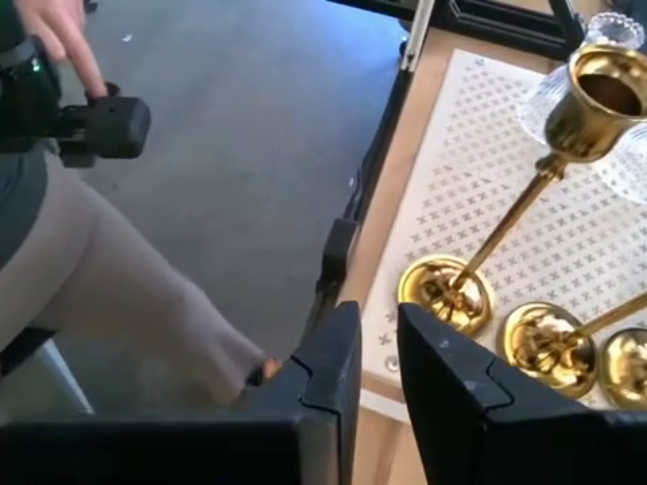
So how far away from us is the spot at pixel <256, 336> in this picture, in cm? about 126.5 cm
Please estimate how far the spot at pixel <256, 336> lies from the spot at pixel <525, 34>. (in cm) about 98.7 cm
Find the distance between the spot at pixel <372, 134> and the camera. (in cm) about 160.3 cm
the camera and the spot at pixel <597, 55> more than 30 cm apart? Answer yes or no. no
